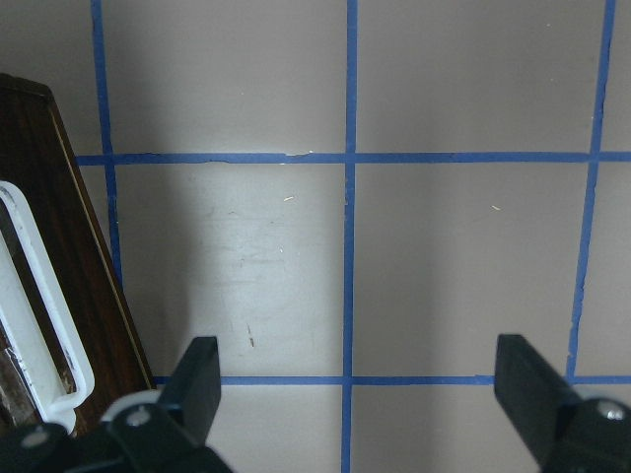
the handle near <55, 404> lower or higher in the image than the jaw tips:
Lower.
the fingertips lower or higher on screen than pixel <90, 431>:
Higher.
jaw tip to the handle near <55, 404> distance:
0.272 metres.
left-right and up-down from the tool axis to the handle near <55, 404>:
Left: 0.203 metres; down: 0.113 metres.
